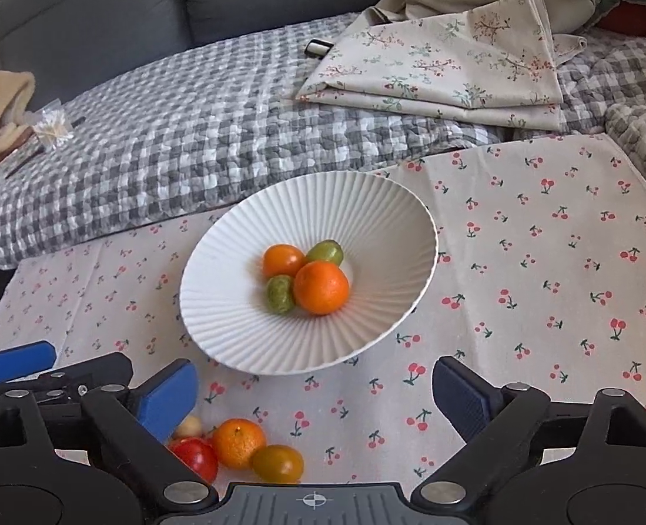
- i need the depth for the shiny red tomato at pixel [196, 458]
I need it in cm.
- 26.6 cm
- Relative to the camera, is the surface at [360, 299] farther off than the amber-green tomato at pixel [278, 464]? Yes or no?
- yes
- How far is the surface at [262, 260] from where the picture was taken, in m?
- 0.383 m
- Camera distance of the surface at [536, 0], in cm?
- 44.1 cm
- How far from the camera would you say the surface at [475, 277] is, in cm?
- 34.3 cm
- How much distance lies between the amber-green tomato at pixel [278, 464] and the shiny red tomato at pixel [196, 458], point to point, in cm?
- 5.8 cm
